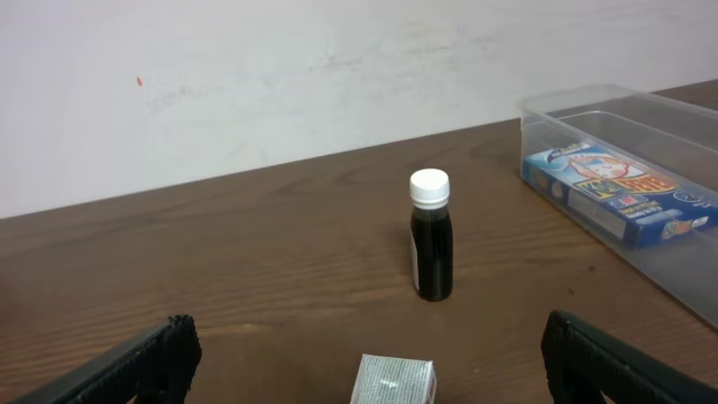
the white cap how wide
Tell me briefly.
=> Maybe 1.2 inches.
What's the length of the vector from the container near (629,135) to the white cap near (430,180)? Answer in a sentence.
=> I'd say 11.8 inches.
Depth of the container near (629,135) from the viewer? Tell me briefly.
=> Approximately 16.4 inches.
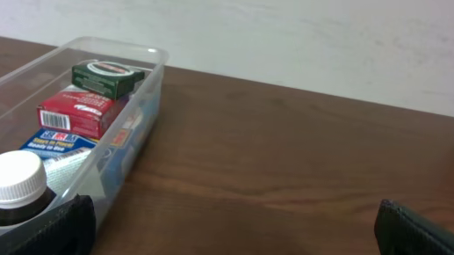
the dark green box near (109,78) how wide
Tell me briefly.
=> Maybe 2.8 inches.
What's the length of the vector from the red box near (77,112) to the dark green box near (109,78)? Answer in a sentence.
=> I'd say 2.1 inches.
Depth of the red box near (77,112) from the viewer? Tell me briefly.
=> Approximately 12.0 inches.
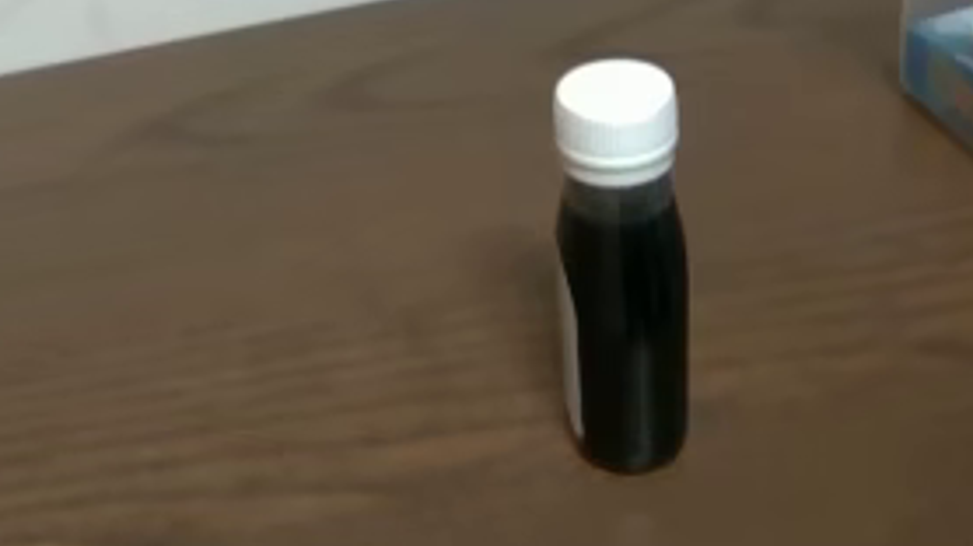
Depth of the white cap from the viewer? Tell me briefly.
=> Approximately 11.0 inches.
